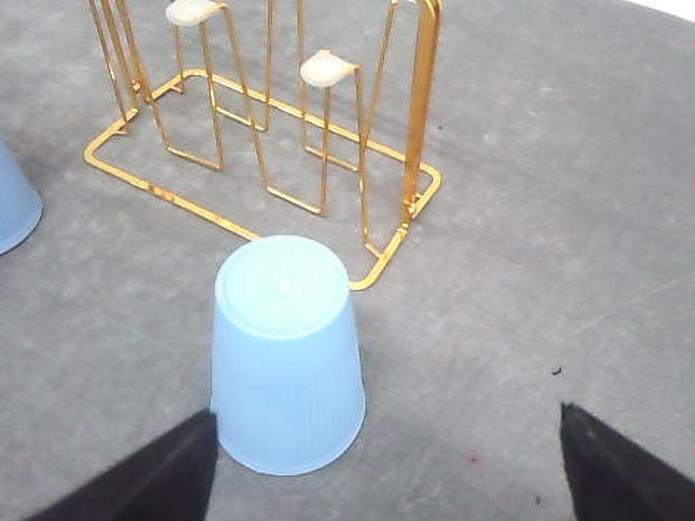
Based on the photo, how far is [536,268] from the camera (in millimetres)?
436

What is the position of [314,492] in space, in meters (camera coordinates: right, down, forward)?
(-0.017, 0.117, 0.336)

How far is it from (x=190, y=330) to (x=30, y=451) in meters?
0.100

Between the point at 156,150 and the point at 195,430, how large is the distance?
1.333 ft

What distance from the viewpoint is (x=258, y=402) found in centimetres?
29.9

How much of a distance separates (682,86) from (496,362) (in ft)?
1.151

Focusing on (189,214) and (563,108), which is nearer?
(189,214)

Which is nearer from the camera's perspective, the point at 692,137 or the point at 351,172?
the point at 351,172

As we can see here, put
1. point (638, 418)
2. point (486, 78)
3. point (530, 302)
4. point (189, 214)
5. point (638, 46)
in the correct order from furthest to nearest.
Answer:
point (638, 46), point (486, 78), point (189, 214), point (530, 302), point (638, 418)

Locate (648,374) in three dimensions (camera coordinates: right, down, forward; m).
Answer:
(0.179, 0.068, 0.387)

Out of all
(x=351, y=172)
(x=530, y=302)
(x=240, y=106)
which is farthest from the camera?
(x=240, y=106)

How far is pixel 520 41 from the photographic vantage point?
0.606 meters

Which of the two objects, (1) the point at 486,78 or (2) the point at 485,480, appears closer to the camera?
(2) the point at 485,480

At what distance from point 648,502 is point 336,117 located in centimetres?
46.3

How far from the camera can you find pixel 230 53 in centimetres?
56.9

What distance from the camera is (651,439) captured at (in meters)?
0.361

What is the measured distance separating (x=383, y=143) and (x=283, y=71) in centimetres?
11.5

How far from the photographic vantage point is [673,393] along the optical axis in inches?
14.93

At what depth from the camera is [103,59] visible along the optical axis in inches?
21.85

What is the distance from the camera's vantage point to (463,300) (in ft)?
1.367

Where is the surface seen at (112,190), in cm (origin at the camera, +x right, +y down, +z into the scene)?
(-15.8, -4.7, 46.4)

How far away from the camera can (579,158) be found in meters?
0.508

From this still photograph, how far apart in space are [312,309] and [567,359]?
0.619 ft
